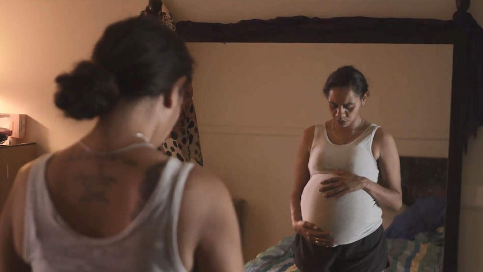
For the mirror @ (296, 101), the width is 0.78 m.
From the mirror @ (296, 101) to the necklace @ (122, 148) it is 0.83 m.
